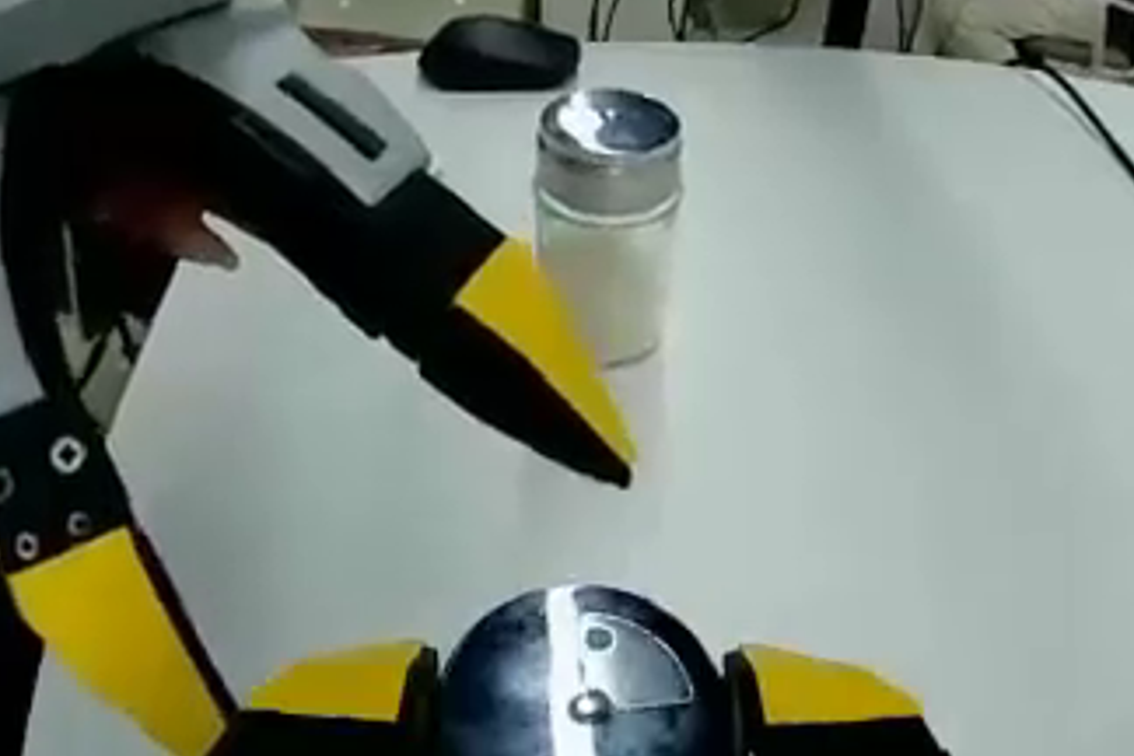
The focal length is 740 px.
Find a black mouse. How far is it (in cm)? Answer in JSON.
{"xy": [474, 57], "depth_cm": 42.1}
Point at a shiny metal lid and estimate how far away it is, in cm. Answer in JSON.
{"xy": [582, 733], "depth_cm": 9.2}
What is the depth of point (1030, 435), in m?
0.242
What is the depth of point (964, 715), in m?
0.168
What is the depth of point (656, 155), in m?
0.212
